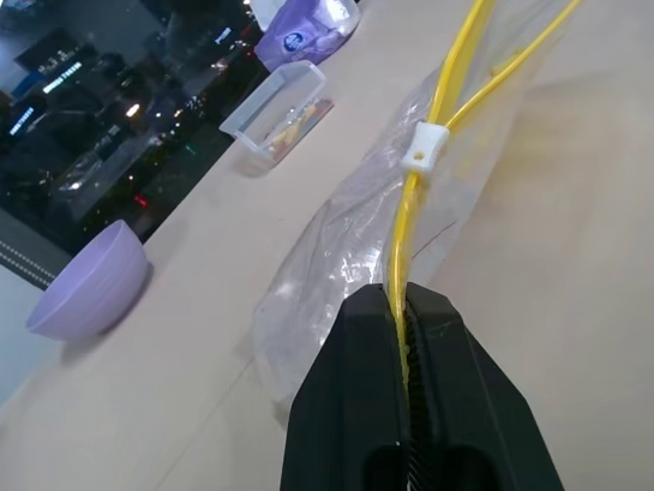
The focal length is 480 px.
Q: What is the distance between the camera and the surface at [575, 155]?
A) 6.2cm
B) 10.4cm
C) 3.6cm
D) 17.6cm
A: D)
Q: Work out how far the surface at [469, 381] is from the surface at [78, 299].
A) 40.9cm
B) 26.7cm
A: A)
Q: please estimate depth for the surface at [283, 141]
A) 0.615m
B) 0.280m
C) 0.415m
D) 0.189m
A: C)
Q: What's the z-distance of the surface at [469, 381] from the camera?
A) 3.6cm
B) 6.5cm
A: B)
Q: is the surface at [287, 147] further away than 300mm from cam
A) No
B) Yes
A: B)
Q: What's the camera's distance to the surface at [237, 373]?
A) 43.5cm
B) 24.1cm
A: B)
